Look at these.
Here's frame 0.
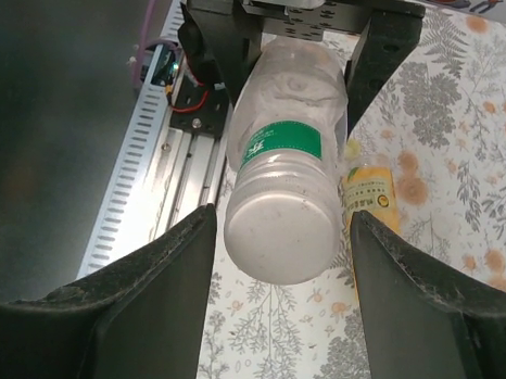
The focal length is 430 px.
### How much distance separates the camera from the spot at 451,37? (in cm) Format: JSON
{"result_cm": 69.0}

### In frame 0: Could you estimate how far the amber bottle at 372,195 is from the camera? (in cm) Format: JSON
{"result_cm": 49.8}

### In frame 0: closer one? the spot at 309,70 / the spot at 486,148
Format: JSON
{"result": "spot at 309,70"}

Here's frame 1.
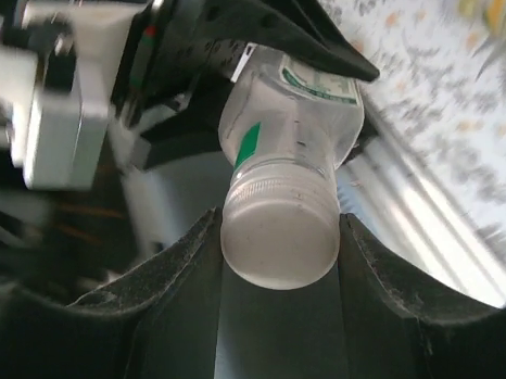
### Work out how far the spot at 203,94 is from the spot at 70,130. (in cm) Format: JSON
{"result_cm": 11.0}

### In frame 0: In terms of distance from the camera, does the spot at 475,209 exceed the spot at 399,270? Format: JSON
{"result": true}

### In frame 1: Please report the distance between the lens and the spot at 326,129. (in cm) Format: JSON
{"result_cm": 19.5}

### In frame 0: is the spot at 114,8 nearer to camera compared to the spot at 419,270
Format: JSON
{"result": false}

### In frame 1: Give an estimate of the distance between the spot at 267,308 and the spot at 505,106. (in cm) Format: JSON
{"result_cm": 43.0}

